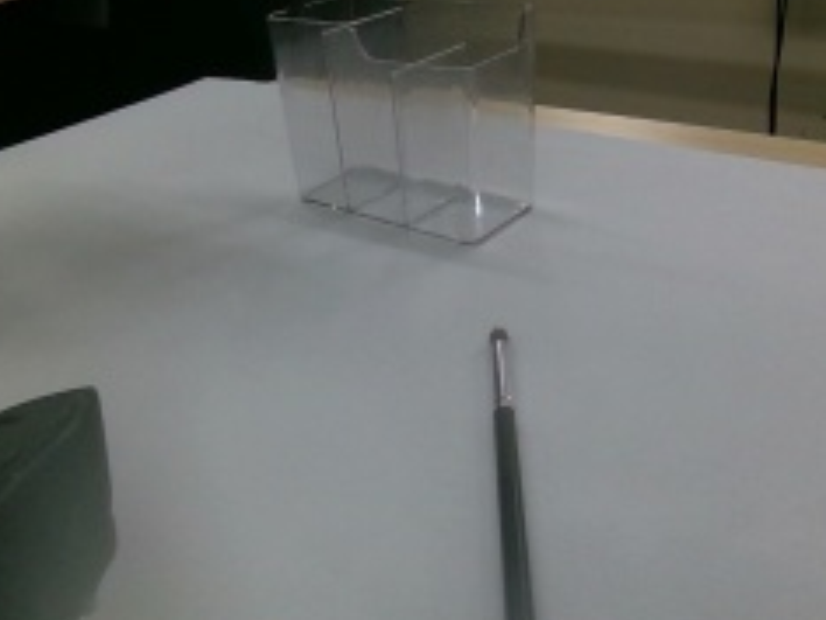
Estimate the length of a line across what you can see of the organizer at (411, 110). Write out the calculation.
True span ≈ 13.2 cm
Edges: (285, 119), (533, 119)
Span in the image = 533 - 285 = 248 px
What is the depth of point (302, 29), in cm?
36.8
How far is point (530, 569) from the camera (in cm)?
20.9
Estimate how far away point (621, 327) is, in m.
0.303
